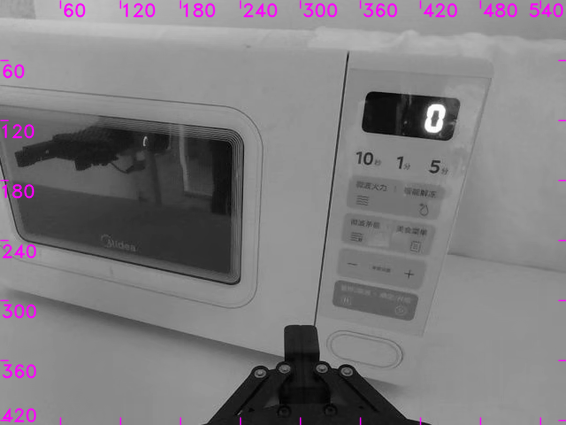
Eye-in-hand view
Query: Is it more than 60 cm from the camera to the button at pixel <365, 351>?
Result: no
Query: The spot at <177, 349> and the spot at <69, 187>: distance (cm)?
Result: Straight line: 17.0 cm.
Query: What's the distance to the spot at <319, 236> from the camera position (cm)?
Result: Roughly 24.9 cm from the viewpoint.
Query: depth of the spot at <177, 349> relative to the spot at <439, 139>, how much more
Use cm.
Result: The spot at <177, 349> is 10.8 cm farther back.
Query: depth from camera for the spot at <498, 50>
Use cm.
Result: 42.2 cm from the camera.
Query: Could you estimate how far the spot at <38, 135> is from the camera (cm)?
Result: Looks like 27.8 cm.
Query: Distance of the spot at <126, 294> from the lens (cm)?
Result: I'd estimate 31.4 cm.
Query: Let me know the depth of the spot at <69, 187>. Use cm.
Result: The spot at <69, 187> sits about 29.1 cm away.
